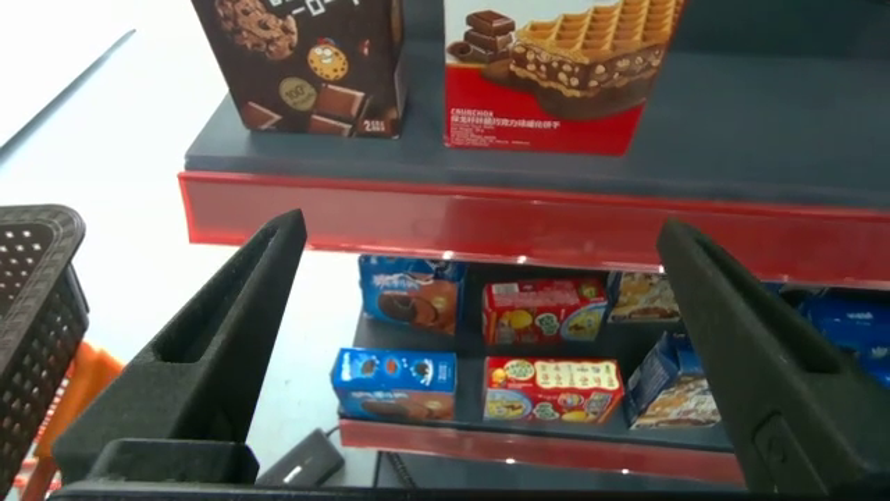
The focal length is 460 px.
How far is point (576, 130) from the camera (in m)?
0.236
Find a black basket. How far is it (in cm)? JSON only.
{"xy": [34, 320], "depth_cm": 25.8}
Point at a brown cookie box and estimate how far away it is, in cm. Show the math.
Pixel: (301, 63)
Edges: (221, 68), (398, 68)
Size in pixels = 398 − 221 = 177 px
Physical size ≈ 9.3 cm
Distance = focal length × physical size ÷ size in pixels = 460 × 9.3 ÷ 177 = 24.2 cm
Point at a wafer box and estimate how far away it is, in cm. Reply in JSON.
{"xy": [548, 70], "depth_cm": 21.1}
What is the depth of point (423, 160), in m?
0.245
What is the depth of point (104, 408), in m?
0.069
